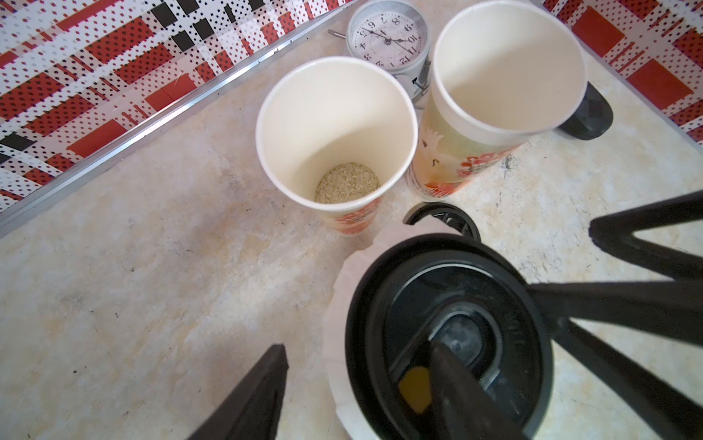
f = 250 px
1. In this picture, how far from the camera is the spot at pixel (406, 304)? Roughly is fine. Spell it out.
Four inches.
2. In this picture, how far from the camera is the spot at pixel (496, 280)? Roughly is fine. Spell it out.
Four inches.
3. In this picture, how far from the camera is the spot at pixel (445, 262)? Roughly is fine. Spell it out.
Four inches.
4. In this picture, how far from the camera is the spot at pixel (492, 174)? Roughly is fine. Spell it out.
Twelve inches.
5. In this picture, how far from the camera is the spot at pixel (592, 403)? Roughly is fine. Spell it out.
Ten inches.
